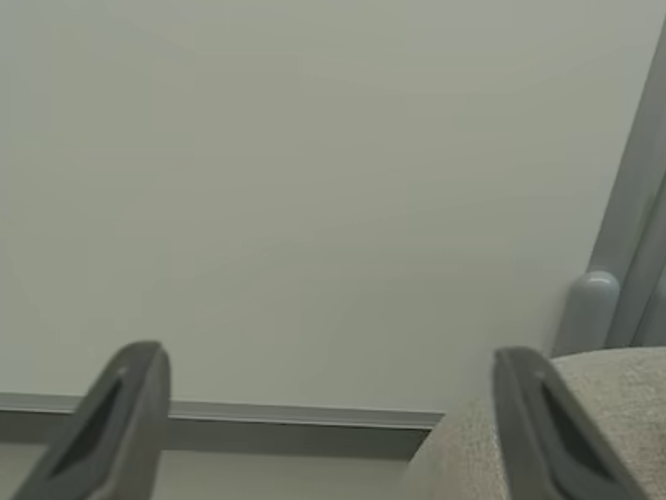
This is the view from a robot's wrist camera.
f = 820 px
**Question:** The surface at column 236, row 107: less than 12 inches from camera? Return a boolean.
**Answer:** False

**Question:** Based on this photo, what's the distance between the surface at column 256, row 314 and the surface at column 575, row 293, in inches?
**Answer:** 10.1 inches

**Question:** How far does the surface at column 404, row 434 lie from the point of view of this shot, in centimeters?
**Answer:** 81.1 centimeters

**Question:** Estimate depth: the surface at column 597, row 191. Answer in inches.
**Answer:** 24.7 inches

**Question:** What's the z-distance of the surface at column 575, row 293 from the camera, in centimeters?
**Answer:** 66.0 centimeters

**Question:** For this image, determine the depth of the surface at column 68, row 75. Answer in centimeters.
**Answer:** 56.0 centimeters

